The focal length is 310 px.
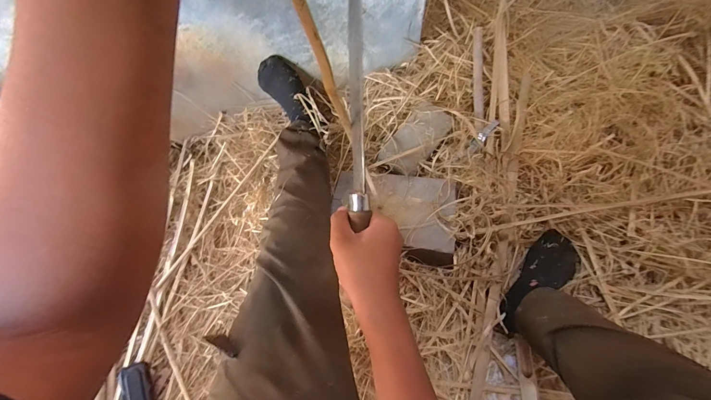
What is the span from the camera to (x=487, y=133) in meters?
0.74

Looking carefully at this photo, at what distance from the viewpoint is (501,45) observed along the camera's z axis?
798 millimetres

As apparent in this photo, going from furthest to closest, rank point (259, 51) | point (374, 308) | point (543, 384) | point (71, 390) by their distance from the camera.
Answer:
point (259, 51) > point (543, 384) > point (374, 308) > point (71, 390)

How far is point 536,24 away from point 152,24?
1111 millimetres

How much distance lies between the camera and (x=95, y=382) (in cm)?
19.1

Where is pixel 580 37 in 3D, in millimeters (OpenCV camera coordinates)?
(602, -433, 833)

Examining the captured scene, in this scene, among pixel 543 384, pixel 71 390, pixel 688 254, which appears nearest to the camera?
pixel 71 390

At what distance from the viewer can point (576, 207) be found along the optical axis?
62.9 cm

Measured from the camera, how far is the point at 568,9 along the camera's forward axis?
3.171 ft

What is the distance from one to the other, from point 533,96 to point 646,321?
21.36 inches

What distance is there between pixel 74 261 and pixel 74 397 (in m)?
0.08

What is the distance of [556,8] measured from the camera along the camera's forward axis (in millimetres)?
978

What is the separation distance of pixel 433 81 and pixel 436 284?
0.53m

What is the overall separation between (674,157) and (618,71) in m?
0.23

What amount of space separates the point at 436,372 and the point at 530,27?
3.190 ft

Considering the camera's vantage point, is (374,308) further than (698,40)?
No

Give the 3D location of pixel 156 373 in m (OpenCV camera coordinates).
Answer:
(-0.432, 0.377, 0.677)

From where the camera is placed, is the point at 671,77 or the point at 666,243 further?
the point at 671,77

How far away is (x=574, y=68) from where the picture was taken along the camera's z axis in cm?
78.6

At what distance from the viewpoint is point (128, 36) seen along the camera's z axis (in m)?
0.14

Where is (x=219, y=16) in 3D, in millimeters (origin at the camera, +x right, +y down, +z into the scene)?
(-287, -389, 660)

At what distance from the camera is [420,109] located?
2.670ft
